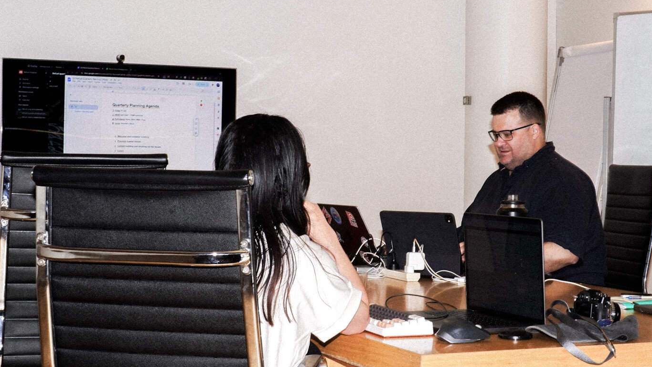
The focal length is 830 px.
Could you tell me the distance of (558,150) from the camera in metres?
5.61

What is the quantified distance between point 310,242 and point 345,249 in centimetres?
153

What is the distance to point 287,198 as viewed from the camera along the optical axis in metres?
1.81

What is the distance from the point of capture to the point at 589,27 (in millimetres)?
5539

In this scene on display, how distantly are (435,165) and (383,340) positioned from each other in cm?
414

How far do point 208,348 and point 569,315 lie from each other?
33.8 inches

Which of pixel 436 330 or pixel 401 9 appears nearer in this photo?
pixel 436 330

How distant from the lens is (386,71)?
5.73 meters

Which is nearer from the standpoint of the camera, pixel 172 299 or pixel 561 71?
pixel 172 299

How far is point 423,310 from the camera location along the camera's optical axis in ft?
7.36

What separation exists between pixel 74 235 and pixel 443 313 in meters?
0.98

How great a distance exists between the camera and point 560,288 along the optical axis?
267 cm

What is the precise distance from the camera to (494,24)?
5.68 m

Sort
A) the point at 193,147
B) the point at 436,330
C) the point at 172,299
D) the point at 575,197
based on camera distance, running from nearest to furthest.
the point at 172,299, the point at 436,330, the point at 575,197, the point at 193,147

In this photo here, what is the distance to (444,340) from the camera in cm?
177

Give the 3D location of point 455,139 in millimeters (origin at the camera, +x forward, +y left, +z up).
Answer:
(5920, -928, 316)

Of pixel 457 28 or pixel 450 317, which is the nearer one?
pixel 450 317

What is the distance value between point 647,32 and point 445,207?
6.46 feet

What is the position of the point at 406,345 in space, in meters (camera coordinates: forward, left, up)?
(1.74, -0.17, -0.34)

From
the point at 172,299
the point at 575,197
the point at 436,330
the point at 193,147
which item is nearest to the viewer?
the point at 172,299

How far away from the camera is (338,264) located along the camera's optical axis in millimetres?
1990

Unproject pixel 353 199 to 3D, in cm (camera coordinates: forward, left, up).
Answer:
(566, -19, -11)

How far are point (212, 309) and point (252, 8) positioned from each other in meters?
4.04
